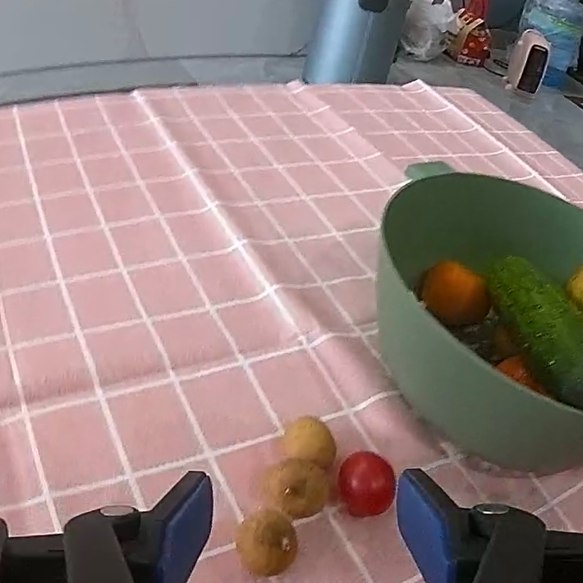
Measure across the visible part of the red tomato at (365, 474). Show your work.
Real size ≈ 3.1 cm
Edge pixels: (365, 450), (365, 517)
Apparent size = 517 − 450 = 67 px
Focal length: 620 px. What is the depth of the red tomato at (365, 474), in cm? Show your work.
Distance from the camera = focal length × real size / apparent size = 620 × 3.1 / 67 = 28.7 cm
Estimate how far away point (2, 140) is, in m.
0.450
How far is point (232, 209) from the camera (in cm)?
43.3
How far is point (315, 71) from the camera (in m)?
1.671
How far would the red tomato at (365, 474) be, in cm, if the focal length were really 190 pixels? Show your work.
Distance from the camera = focal length × real size / apparent size = 190 × 3.1 / 67 = 8.8 cm
